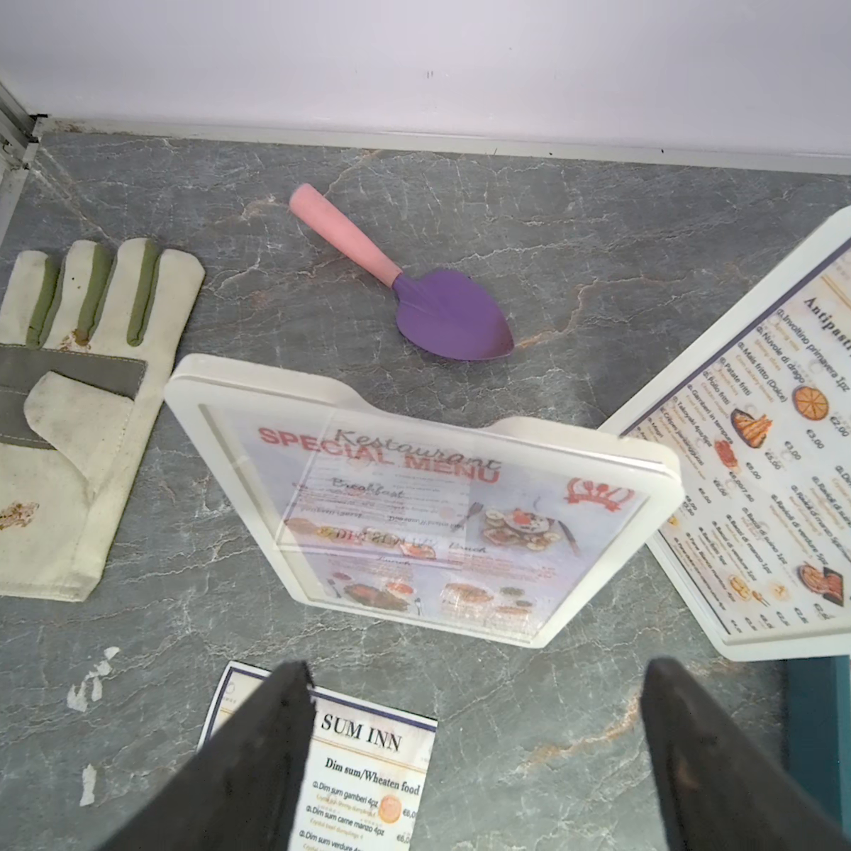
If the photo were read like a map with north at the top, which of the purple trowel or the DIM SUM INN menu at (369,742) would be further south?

The DIM SUM INN menu.

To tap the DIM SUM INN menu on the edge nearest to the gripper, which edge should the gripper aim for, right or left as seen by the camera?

Right.

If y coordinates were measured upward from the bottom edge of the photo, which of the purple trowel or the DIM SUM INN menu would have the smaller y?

The DIM SUM INN menu.

